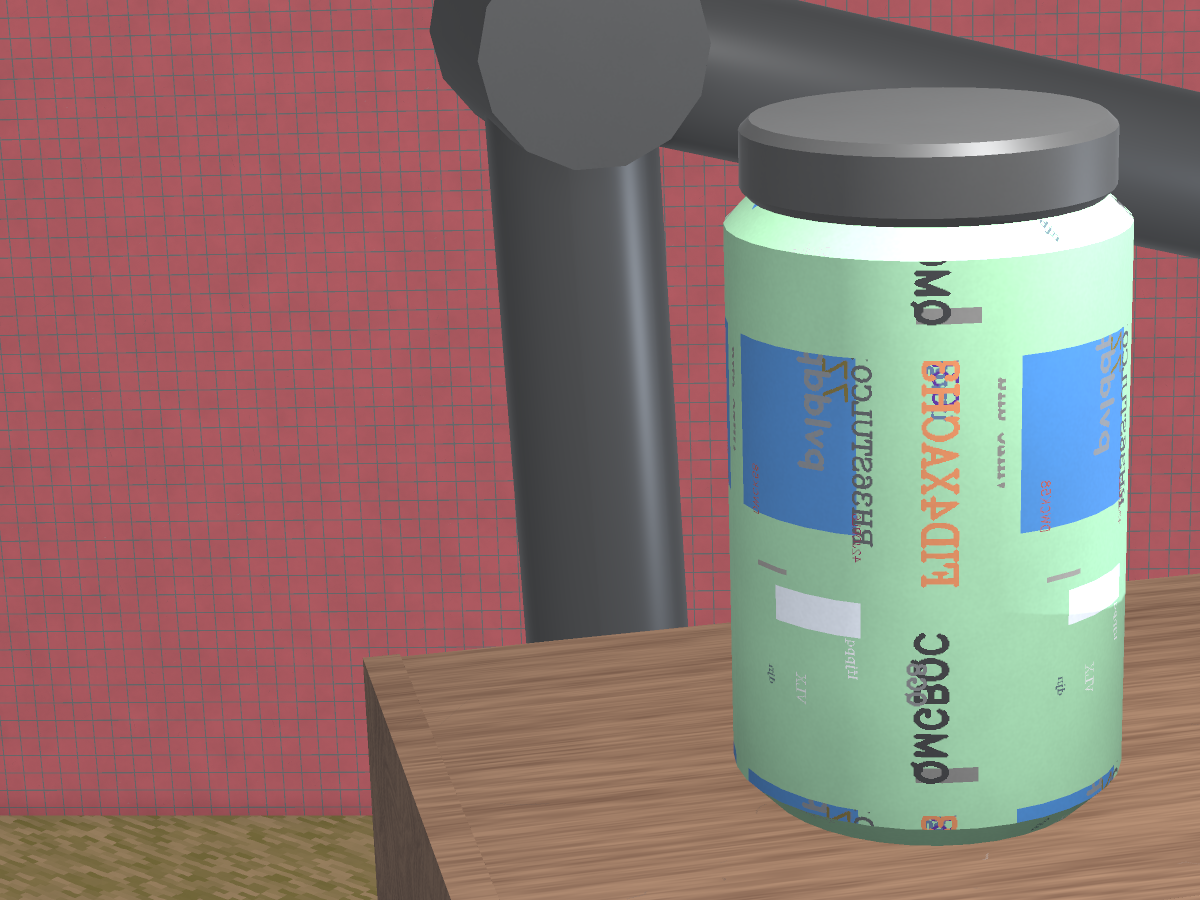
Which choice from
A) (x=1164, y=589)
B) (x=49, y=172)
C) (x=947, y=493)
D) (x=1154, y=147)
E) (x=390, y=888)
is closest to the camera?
(x=947, y=493)

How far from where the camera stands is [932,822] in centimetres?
49.7

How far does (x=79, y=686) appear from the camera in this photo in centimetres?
412.0

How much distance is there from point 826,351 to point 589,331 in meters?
0.265

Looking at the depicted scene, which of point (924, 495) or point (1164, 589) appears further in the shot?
point (1164, 589)

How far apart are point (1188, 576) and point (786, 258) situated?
213mm

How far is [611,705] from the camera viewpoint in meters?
0.580

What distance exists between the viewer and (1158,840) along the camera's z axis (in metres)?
0.504

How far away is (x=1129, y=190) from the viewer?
769 mm

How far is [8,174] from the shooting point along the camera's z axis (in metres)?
3.899

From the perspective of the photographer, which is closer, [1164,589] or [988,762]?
[988,762]

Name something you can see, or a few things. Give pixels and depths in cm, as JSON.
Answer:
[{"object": "jar", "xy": [928, 459], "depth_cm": 47.8}]

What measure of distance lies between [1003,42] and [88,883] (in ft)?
5.962

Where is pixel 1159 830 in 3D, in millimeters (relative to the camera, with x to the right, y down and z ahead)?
(107, 73, 509)

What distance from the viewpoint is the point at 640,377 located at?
75.0cm

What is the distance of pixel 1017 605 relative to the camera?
0.487 metres

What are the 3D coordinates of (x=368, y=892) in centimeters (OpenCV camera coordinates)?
(-33.9, 64.8, 388.0)

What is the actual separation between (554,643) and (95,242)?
339.9 cm
